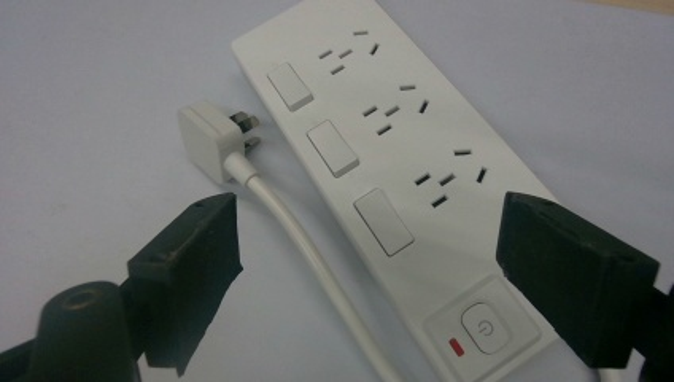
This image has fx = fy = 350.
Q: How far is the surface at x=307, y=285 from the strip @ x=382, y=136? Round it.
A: 8 cm
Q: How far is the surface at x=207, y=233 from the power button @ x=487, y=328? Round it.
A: 11 cm
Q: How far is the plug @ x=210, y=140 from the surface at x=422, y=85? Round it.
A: 11 cm
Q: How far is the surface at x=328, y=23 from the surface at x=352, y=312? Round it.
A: 16 cm
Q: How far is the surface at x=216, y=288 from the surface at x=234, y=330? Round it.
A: 10 cm
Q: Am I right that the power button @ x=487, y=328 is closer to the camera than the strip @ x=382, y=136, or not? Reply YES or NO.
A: YES
